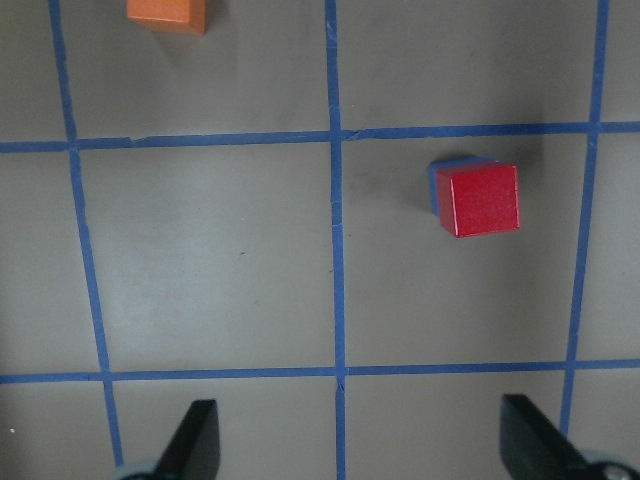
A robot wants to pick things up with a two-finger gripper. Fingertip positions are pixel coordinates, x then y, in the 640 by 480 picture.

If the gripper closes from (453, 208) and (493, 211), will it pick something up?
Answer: No

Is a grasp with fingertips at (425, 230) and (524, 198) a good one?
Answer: Yes

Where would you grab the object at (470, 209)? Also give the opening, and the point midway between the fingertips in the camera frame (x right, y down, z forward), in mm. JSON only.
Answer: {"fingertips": [[460, 244], [482, 148]], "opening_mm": 78, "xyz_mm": [119, -34, 371]}

